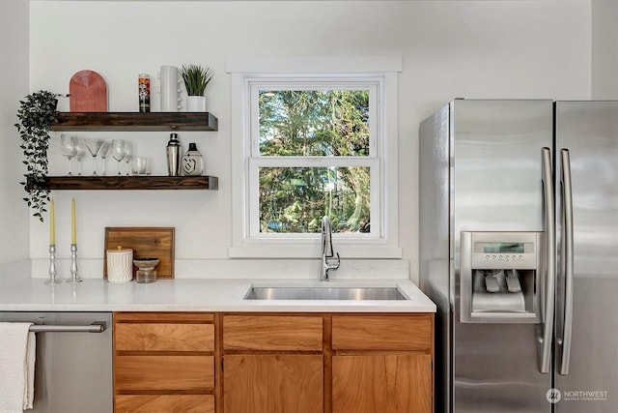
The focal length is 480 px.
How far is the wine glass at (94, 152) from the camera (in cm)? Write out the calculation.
Edge pixels: (102, 139), (93, 175)
Actual span ≈ 20.6 cm
Span in the image = √((102 - 93)² + (175 - 139)²) = 37 px
Depth = focal length × actual span / span in the image = 480 × 20.6 / 37 = 267.2 cm
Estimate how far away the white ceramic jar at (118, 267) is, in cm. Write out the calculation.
Edge pixels: (119, 247), (119, 283)
Actual span ≈ 19.6 cm
Span in the image = 283 - 247 = 36 px
Depth = focal length × actual span / span in the image = 480 × 19.6 / 36 = 261.3 cm
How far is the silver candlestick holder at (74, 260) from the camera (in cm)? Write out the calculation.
Edge pixels: (75, 243), (74, 282)
Actual span ≈ 21.8 cm
Span in the image = √((75 - 74)² + (282 - 243)²) = 39 px
Depth = focal length × actual span / span in the image = 480 × 21.8 / 39 = 268.3 cm
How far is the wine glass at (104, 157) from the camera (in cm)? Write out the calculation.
Edge pixels: (108, 140), (101, 175)
Actual span ≈ 19.6 cm
Span in the image = √((108 - 101)² + (175 - 140)²) = 36 px
Depth = focal length × actual span / span in the image = 480 × 19.6 / 36 = 261.3 cm
